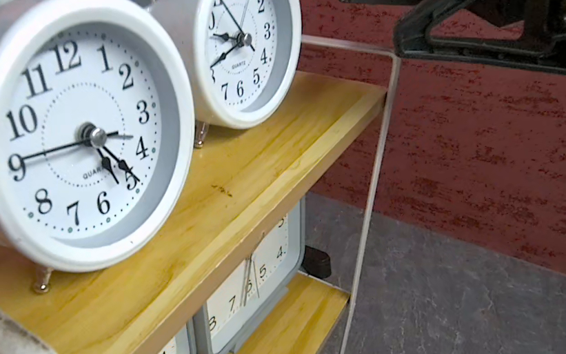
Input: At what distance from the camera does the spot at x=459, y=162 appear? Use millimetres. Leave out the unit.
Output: 824
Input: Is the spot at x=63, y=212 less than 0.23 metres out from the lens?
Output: yes
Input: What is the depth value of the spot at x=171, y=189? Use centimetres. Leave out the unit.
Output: 16.7
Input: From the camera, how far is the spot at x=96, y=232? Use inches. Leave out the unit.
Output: 6.2
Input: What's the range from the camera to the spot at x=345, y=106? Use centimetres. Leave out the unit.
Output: 30.8
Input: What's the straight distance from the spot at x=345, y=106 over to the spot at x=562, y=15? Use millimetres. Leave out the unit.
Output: 110
